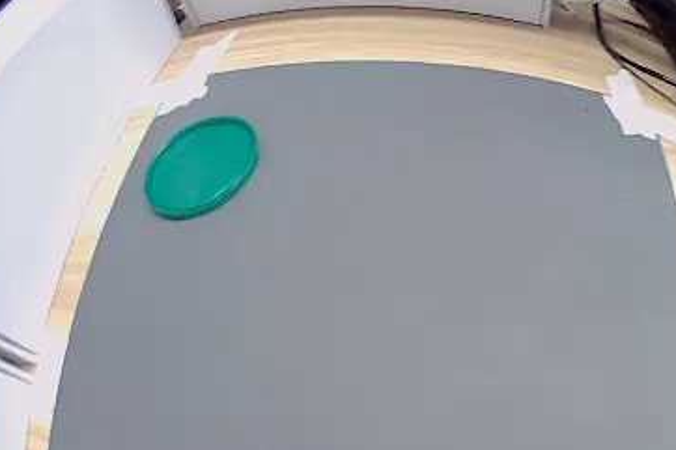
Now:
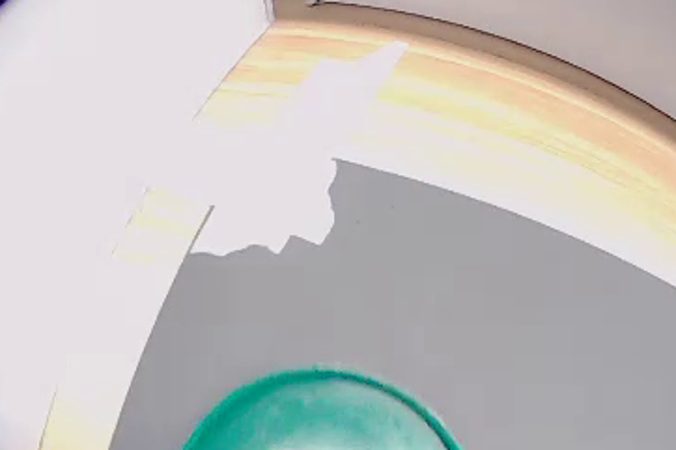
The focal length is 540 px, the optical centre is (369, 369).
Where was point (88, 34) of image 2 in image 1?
[112, 46]
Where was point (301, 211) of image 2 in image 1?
[199, 90]
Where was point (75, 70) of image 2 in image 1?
[109, 59]
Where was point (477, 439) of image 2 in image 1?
[261, 122]
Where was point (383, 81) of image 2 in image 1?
[231, 45]
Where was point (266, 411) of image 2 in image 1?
[185, 139]
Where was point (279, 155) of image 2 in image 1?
[190, 79]
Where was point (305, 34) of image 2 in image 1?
[200, 39]
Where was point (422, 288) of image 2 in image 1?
[241, 93]
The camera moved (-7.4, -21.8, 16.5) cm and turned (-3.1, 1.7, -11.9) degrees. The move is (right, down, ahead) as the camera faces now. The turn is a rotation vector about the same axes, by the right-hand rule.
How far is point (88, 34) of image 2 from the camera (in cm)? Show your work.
Match in image 1: (112, 46)
Lens distortion: too large to triangulate
Depth by eye ≈ 9.0 cm
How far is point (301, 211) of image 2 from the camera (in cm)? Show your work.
Match in image 1: (199, 90)
Lens distortion: too large to triangulate
Depth by eye ≈ 16.1 cm
